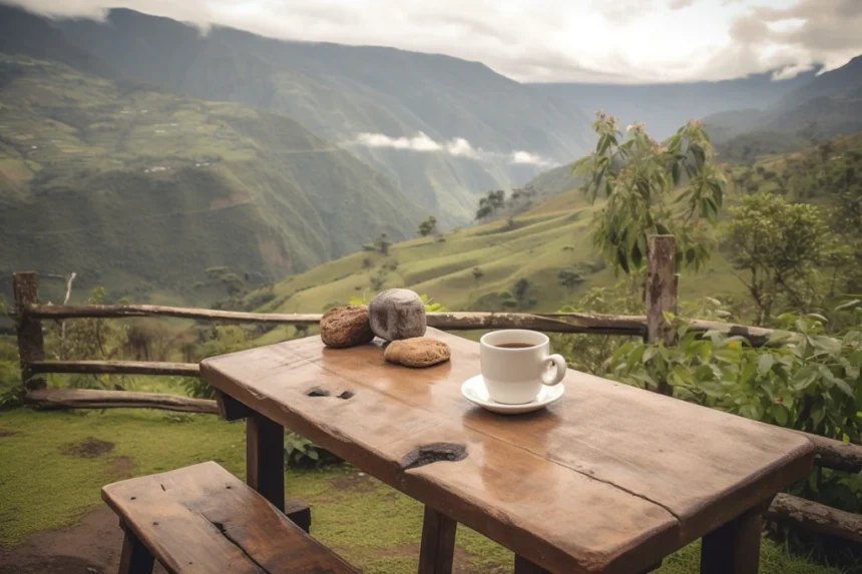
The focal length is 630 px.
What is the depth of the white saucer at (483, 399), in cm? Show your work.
Edge pixels: (460, 386), (561, 396)
True span ≈ 25.4 cm
Span in the image = √((561 - 460)² + (396 - 386)²) = 101 px
Distance from the camera = focal length · true span / span in the image = 630 · 25.4 / 101 = 158.4 cm
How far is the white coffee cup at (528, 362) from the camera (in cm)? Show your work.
Edge pixels: (480, 366), (567, 366)
True span ≈ 20.9 cm
Span in the image = 567 - 480 = 87 px
Distance from the camera = focal length · true span / span in the image = 630 · 20.9 / 87 = 151.3 cm
